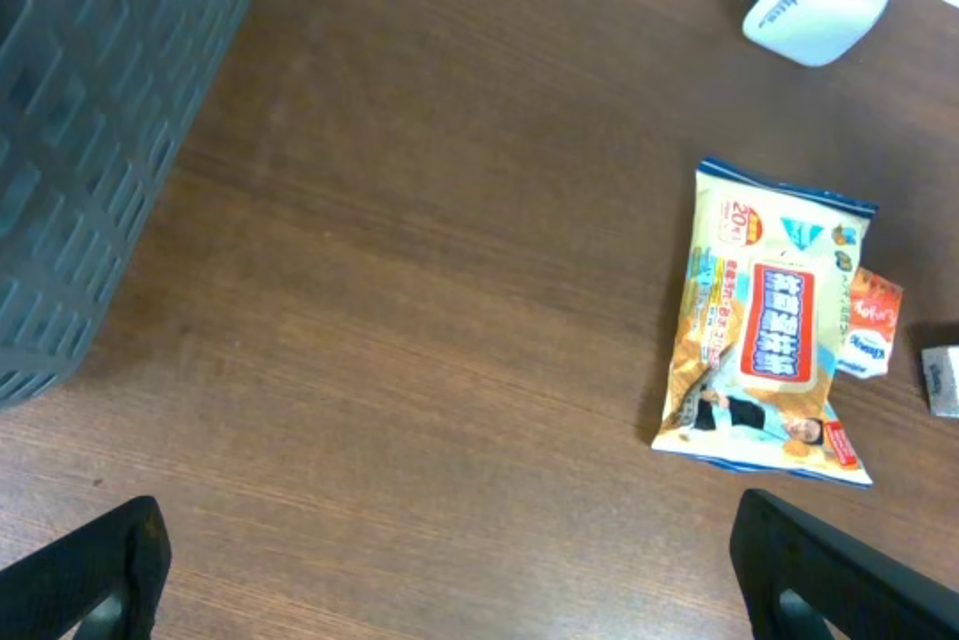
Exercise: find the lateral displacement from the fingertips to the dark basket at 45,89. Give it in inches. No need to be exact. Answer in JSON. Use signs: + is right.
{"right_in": -5}
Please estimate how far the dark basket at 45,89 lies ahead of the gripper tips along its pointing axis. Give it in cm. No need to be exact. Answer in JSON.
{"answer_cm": 13}
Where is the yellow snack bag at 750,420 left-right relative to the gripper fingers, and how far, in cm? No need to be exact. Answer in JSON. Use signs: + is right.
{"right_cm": 20}
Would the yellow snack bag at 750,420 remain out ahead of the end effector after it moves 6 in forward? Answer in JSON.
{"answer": true}
